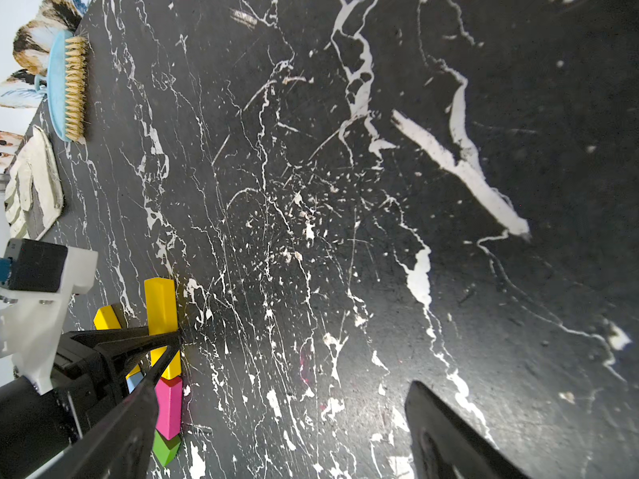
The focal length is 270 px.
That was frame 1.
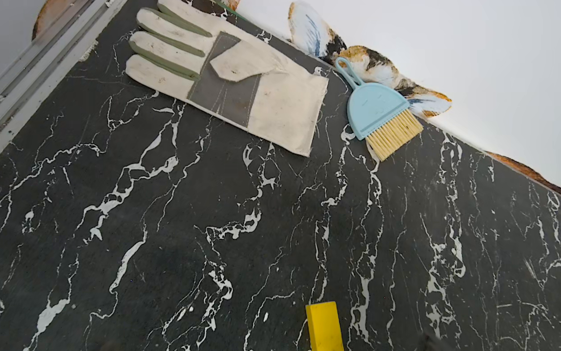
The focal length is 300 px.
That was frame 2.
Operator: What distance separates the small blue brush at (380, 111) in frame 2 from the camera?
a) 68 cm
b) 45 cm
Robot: b) 45 cm
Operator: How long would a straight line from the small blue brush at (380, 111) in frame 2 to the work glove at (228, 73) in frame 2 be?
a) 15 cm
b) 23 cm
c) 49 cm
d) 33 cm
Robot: b) 23 cm
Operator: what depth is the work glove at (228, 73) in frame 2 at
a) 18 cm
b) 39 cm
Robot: b) 39 cm
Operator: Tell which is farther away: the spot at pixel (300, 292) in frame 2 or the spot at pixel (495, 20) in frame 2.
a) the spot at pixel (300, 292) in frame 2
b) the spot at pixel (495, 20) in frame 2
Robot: b) the spot at pixel (495, 20) in frame 2
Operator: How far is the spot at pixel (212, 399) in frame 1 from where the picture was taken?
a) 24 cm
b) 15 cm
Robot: a) 24 cm
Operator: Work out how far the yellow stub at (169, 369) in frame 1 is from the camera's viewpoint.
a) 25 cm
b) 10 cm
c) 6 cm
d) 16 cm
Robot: a) 25 cm
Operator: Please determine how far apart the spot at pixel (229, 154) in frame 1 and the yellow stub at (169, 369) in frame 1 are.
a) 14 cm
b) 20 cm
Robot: b) 20 cm
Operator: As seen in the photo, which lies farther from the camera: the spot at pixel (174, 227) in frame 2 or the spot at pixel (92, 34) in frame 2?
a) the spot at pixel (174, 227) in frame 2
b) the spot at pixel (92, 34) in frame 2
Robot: b) the spot at pixel (92, 34) in frame 2
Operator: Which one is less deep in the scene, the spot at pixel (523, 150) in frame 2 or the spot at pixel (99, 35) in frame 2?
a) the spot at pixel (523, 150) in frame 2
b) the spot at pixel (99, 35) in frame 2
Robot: b) the spot at pixel (99, 35) in frame 2
